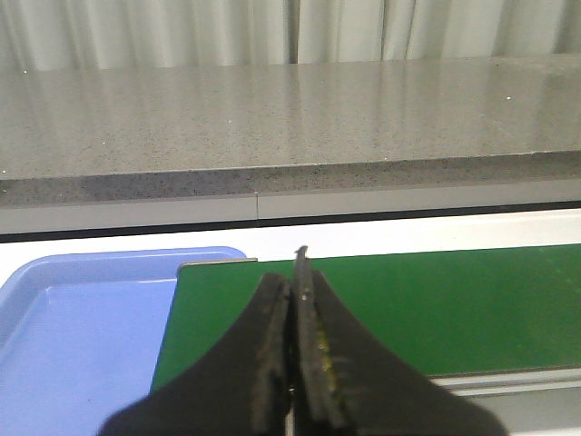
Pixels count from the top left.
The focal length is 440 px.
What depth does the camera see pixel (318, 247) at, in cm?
58.6 centimeters.
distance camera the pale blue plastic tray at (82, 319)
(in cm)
47.7 centimeters.
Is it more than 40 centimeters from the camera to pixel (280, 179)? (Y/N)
Y.
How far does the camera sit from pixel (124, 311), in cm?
48.4 centimeters.
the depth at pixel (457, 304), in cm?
38.3 centimeters.
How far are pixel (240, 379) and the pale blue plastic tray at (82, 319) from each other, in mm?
471 millimeters.
